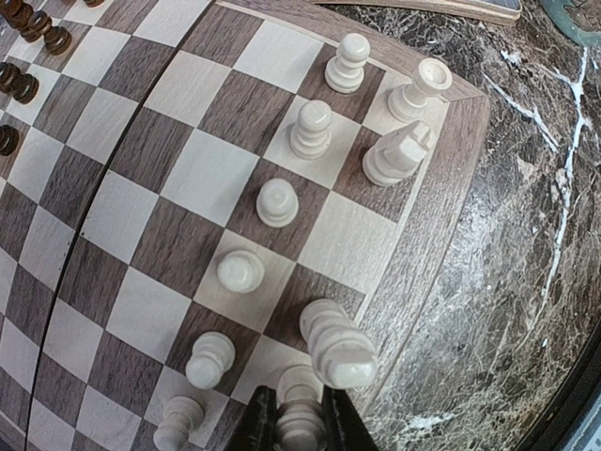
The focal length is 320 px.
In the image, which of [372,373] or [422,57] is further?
[422,57]

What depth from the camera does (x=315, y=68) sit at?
0.414ft

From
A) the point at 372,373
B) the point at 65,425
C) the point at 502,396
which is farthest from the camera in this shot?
the point at 502,396

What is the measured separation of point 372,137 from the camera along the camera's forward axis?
0.125 m

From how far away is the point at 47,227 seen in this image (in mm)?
116

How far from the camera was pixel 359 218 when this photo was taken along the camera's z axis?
0.402 feet

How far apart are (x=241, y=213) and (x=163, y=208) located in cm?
3.1

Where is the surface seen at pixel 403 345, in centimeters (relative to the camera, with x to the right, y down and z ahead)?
(4.5, 4.8, 12.0)

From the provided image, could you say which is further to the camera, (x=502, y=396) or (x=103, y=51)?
(x=502, y=396)

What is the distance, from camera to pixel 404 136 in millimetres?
89

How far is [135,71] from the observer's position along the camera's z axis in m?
0.123

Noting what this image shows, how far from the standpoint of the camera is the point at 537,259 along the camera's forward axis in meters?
0.150

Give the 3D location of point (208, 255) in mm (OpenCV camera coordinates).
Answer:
(-32, 11, 119)

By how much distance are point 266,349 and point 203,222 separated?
2.13 inches

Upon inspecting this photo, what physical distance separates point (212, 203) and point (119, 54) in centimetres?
8.9

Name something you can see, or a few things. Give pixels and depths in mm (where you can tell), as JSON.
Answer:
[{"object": "dark chessmen", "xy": [21, 86]}, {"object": "board", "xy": [441, 197], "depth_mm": 125}]

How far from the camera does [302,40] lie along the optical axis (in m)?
0.127

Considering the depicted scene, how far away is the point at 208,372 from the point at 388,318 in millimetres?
71
